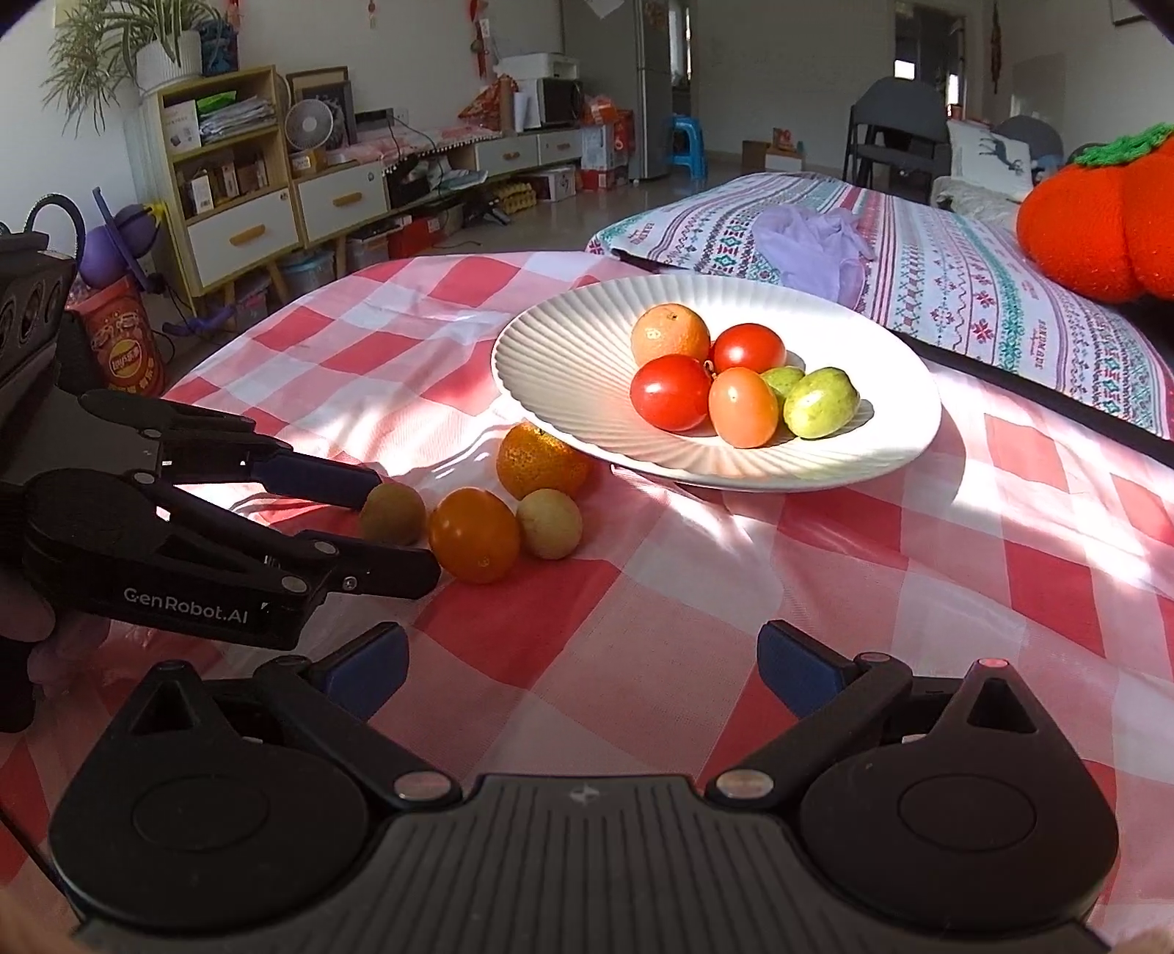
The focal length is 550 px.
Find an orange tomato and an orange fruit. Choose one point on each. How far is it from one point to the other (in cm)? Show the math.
Orange tomato: at (475, 534), depth ≈ 18.0 cm
Orange fruit: at (532, 459), depth ≈ 21.0 cm
Difference in the image plane ≈ 3.2 cm
Depth difference = 21.0 − 18.0 = 3.0 cm
Straight-line distance = √(difference in the image plane² + depth difference²) = √(3.2² + 3.0²) = 4.4 cm
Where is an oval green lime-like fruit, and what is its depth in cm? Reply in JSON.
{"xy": [825, 398], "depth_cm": 20.8}
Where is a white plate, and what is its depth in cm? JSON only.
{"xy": [564, 362], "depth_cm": 26.7}
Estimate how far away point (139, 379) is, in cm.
103.8
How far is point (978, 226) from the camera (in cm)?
49.5
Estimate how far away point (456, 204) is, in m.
1.931
